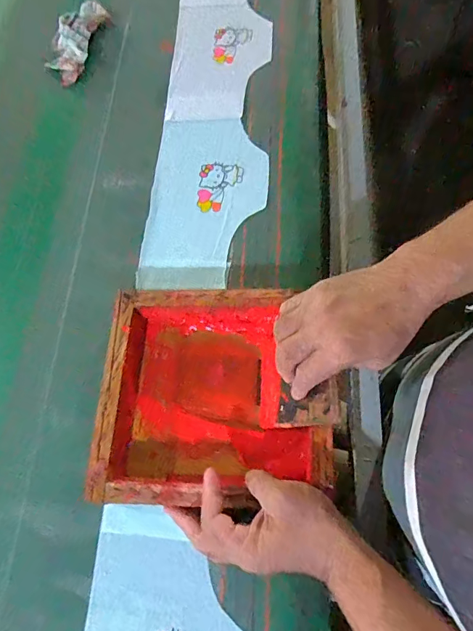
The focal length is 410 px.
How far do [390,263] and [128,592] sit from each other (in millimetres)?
424

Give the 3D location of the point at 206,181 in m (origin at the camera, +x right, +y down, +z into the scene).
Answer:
(-0.044, -0.194, 0.599)

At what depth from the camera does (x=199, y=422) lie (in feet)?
1.618

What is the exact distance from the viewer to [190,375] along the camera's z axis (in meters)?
0.510

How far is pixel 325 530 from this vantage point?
0.362 meters

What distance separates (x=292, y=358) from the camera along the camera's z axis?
401 mm

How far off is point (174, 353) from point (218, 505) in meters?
0.186

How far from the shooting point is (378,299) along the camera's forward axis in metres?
0.361

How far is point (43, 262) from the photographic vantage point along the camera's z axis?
1.963 feet

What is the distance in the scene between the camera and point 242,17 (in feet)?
2.322

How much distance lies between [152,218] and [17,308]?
0.738 feet

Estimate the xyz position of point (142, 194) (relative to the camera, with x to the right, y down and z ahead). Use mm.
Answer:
(-141, -181, 621)

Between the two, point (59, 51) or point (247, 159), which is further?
point (59, 51)

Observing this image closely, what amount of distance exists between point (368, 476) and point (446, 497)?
0.144m

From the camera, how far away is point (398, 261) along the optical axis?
0.373 meters

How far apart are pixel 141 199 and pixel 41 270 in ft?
0.580

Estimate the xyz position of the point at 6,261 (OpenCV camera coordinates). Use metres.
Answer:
(-0.332, -0.079, 0.599)

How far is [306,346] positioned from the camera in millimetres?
384

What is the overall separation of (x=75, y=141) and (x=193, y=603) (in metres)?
0.660

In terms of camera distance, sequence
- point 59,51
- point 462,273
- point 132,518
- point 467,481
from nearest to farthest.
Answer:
point 467,481
point 462,273
point 132,518
point 59,51

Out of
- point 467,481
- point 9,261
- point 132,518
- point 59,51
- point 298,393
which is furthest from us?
point 59,51

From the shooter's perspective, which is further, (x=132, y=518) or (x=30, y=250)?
(x=30, y=250)

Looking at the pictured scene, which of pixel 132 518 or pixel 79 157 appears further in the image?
pixel 79 157
